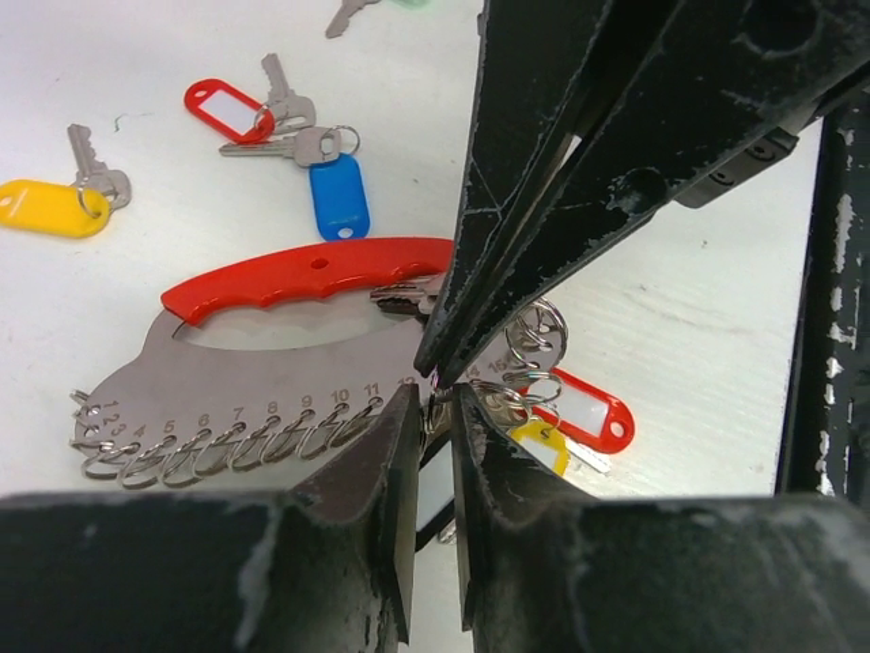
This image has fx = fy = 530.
what's the real distance the blue-tagged key at <336, 182> to the red-tagged key at <212, 101>
a: 144 mm b: 76 mm
Answer:
b
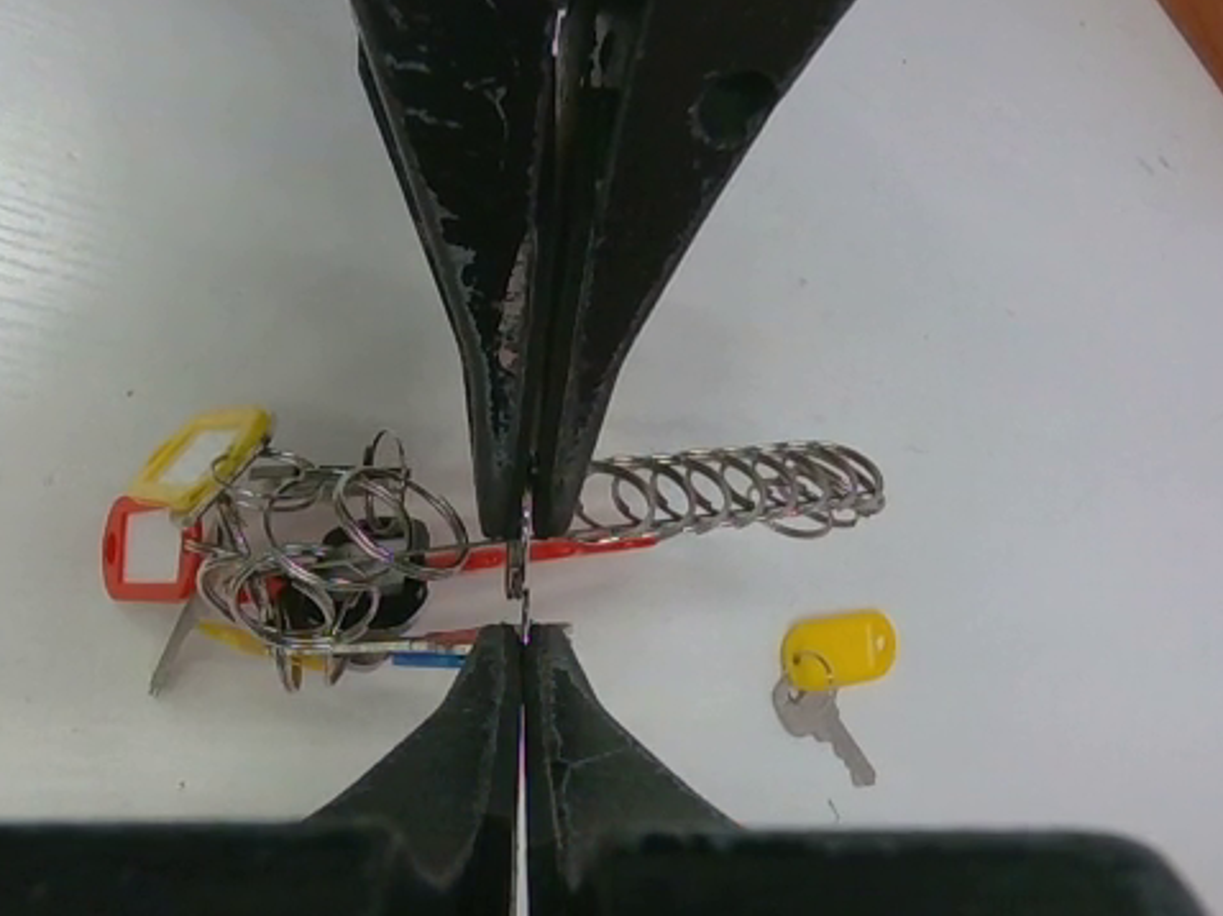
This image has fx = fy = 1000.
what's the real distance the yellow tag at <830, 653> to the red-tagged key at <147, 566>
a: 102 mm b: 203 mm
Answer:
b
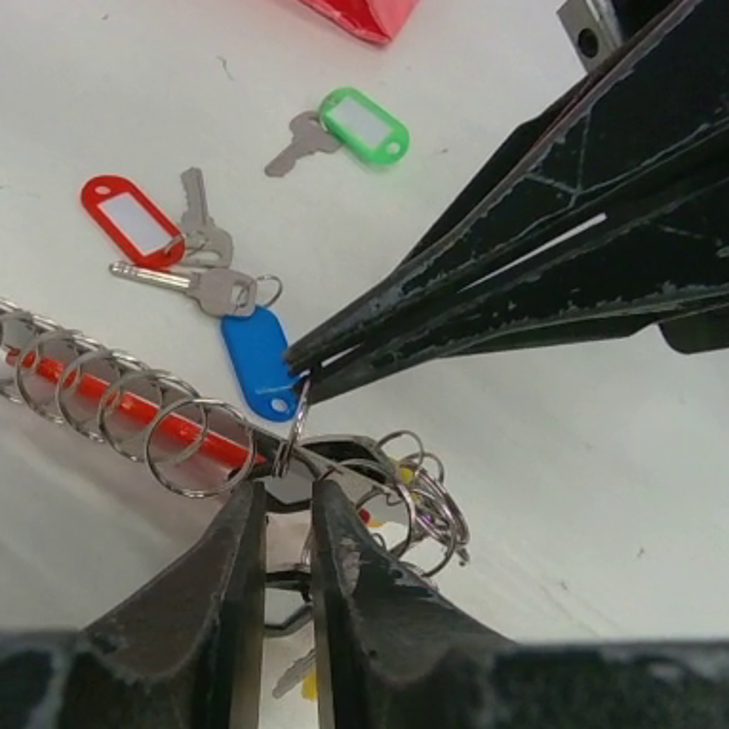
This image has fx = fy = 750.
what's the real distance the green tag at <377, 139> to the red-tagged key at <137, 225>
a: 65 mm b: 123 mm
Answer:
b
